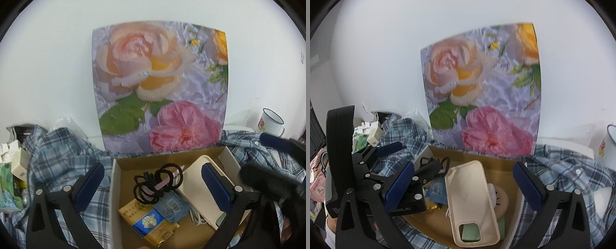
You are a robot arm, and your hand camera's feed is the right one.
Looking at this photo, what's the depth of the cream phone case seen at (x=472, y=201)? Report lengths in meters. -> 0.158 m
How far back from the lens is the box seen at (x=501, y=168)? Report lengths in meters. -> 0.227 m
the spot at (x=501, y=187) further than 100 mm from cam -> yes
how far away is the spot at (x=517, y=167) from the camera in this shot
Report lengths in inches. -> 3.9 in
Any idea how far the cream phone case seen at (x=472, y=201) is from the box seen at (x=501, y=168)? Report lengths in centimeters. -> 9.9 cm
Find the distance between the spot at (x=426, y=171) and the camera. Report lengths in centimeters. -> 12.6 cm
